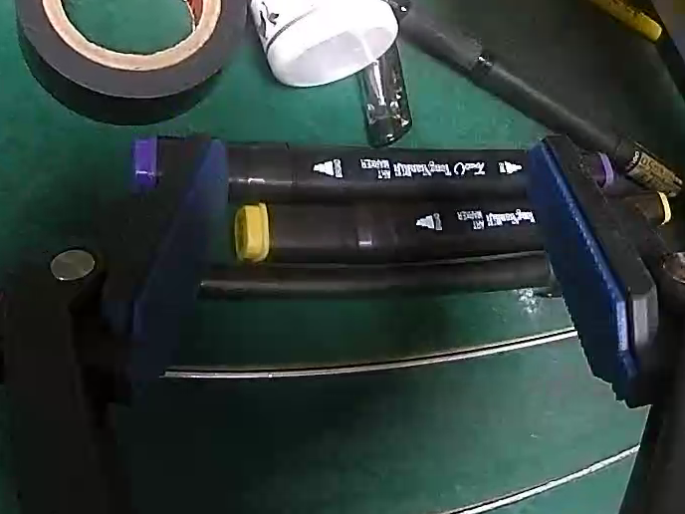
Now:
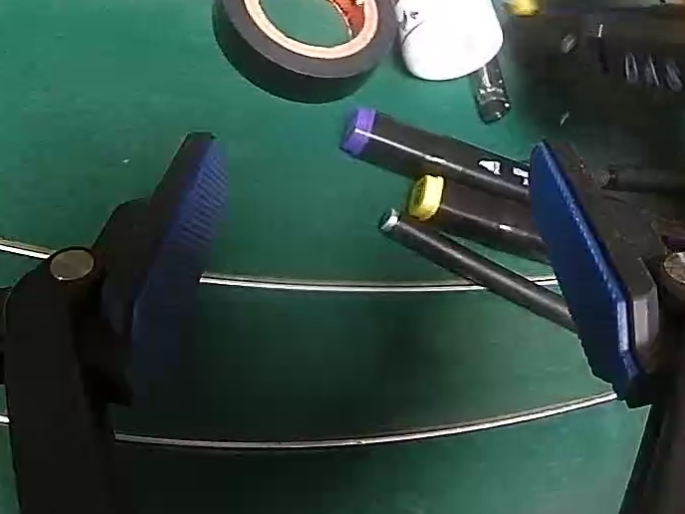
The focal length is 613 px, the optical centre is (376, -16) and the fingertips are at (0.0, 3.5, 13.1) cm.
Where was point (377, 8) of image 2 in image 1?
out of view
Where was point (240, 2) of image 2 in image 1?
out of view
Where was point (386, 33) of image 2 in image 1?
[231, 32]
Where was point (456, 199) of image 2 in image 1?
[295, 237]
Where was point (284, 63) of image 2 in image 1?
[81, 79]
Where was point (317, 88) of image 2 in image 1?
[131, 108]
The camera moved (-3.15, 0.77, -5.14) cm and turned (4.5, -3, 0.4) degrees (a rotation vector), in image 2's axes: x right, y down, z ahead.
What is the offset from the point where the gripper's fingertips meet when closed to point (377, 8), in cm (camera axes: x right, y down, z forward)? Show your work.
Same point in image 1: out of view, so can't triangulate
Depth ≈ 20.7 cm
Right of the camera = (x − centre x) × depth ÷ focal length = (377 − 376) × 20.7 ÷ 613 = 0.0 cm
Down from the camera = (y − centre y) × depth ÷ focal length = (8 − (-16)) × 20.7 ÷ 613 = 0.8 cm
From the fingertips = (right, down, depth) − fingertips = (0.0, 0.8, 20.7) − (0.0, 3.5, 13.1) = (0.0, -2.7, 7.6) cm
Would closing now pinch that exact spot? no
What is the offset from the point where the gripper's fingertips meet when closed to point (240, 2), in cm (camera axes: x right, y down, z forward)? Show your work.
Same point in image 1: out of view, so can't triangulate
Depth ≈ 18.6 cm
Right of the camera = (x − centre x) × depth ÷ focal length = (240 − 376) × 18.6 ÷ 613 = -4.1 cm
Down from the camera = (y − centre y) × depth ÷ focal length = (2 − (-16)) × 18.6 ÷ 613 = 0.5 cm
From the fingertips = (right, down, depth) − fingertips = (-4.1, 0.5, 18.6) − (0.0, 3.5, 13.1) = (-4.1, -3.0, 5.5) cm
Would closing now pinch that exact spot? no
